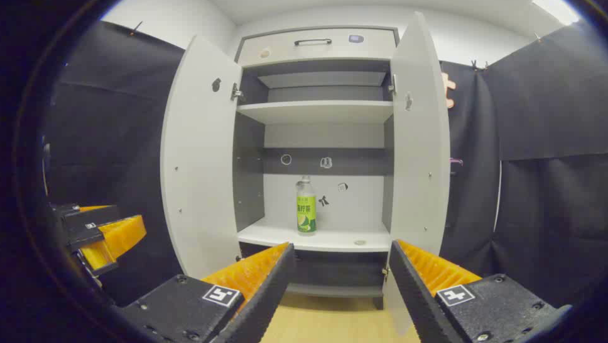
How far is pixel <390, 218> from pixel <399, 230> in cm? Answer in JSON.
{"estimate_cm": 15.3}
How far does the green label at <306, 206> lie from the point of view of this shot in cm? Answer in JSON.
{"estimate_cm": 60.9}
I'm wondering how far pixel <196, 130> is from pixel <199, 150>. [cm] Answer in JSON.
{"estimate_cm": 5.0}
